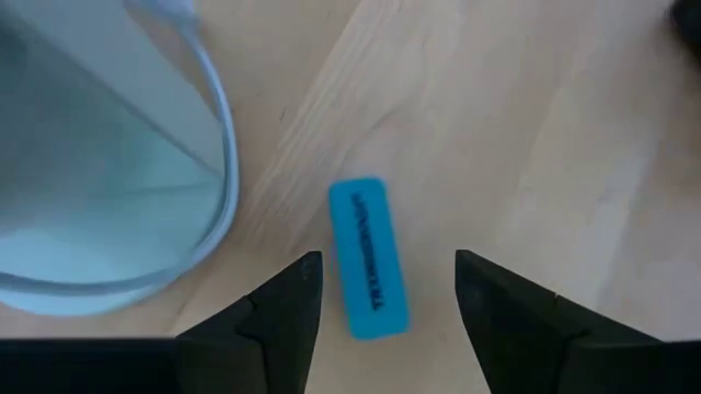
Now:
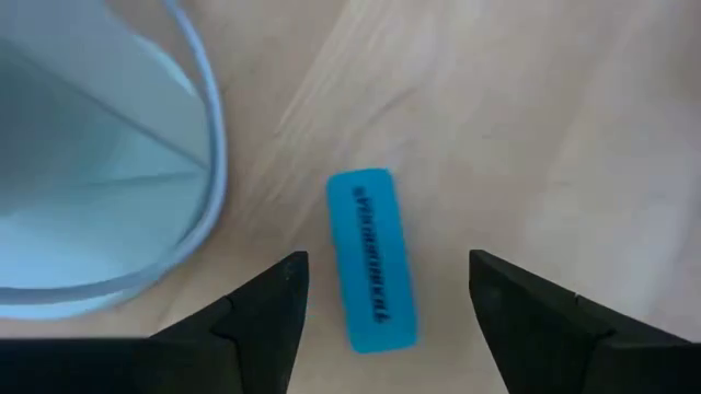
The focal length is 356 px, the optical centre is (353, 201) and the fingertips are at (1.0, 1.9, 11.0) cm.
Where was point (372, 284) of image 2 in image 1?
[369, 277]
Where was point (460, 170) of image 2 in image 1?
[443, 177]
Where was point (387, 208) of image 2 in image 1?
[380, 212]
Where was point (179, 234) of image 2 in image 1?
[197, 237]
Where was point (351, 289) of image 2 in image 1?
[350, 281]
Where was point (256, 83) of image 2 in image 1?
[263, 103]
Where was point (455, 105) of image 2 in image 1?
[438, 120]
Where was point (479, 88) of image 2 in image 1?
[459, 105]
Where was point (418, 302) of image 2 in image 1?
[409, 294]
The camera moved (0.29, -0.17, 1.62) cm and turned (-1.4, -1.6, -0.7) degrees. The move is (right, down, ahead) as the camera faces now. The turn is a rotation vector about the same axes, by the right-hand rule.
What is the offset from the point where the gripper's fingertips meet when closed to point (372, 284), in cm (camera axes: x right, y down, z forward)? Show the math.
Match in image 1: (369, 277)
Lens distortion: small
Corrected for the turn = (369, 277) rotated by (1.4, 1.6, 0.7) degrees = (378, 268)
Parallax in y = 268 - 284 = -16 px
Pixels from centre = 268 - 201 = 67 px
Depth = (focal length * move down - pixels from centre * move ahead) / parallax = (356 * (-0.17) - 67 * 1.62) / (-16) = (-60.52 - 108.54) / (-16) = -169.06 / (-16) = 10.6 cm
Right of the camera = (x - centre x) * depth / focal length = (372 - 353) * 10.6 / 356 = 0.6 cm
Down from the camera = (y - centre y) * depth / focal length = (284 - 201) * 10.6 / 356 = 2.5 cm
Offset = (right, down, depth) - fingertips = (0.6, 2.5, 10.6) - (1.0, 1.9, 11.0) = (-0.4, 0.6, -0.4) cm
If I closed now, would that point be between the fingertips? yes
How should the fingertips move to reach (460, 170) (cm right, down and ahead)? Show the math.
Match in image 1: (443, 177)
Lens distortion: small
Corrected for the turn = (443, 177) rotated by (1.4, 1.6, 0.7) degrees = (454, 169)
Parallax in x = 454 - 460 = -6 px, too small to triangulate
Depth: about 12.0 cm
Right of the camera = (x - centre x) * depth / focal length = (460 - 353) * 12.0 / 356 = 3.6 cm
Down from the camera = (y - centre y) * depth / focal length = (170 - 201) * 12.0 / 356 = -1.0 cm
Offset = (right, down, depth) - fingertips = (3.6, -1.0, 12.0) - (1.0, 1.9, 11.0) = (2.6, -2.9, 1.0) cm
If I closed now, would that point be between the fingertips? no
